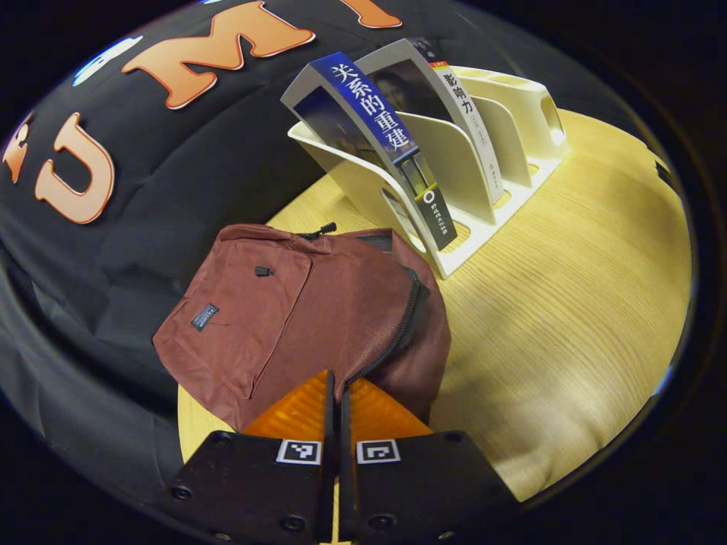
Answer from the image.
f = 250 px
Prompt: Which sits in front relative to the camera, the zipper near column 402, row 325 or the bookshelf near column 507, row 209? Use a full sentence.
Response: Depth-wise, of the zipper near column 402, row 325 and the bookshelf near column 507, row 209, the nearer is the zipper.

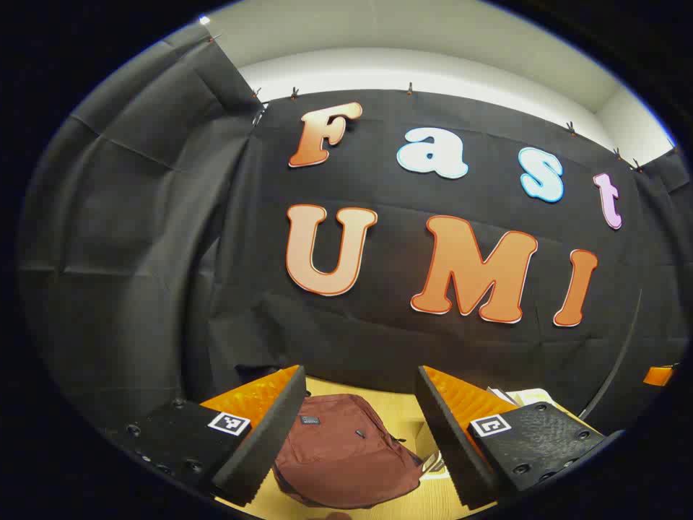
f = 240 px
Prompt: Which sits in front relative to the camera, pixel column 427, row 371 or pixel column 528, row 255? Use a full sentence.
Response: Depth-wise, of pixel column 427, row 371 and pixel column 528, row 255, the nearer is pixel column 427, row 371.

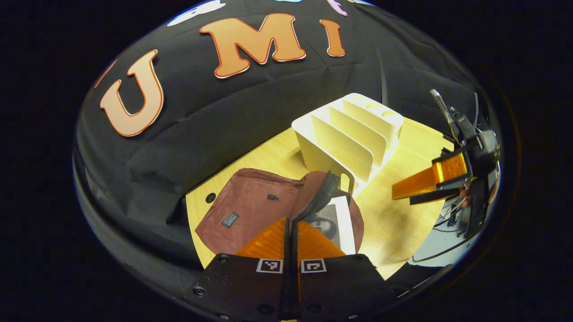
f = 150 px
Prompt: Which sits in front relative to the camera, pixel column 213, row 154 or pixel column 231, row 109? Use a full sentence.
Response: Depth-wise, of pixel column 213, row 154 and pixel column 231, row 109, the nearer is pixel column 231, row 109.

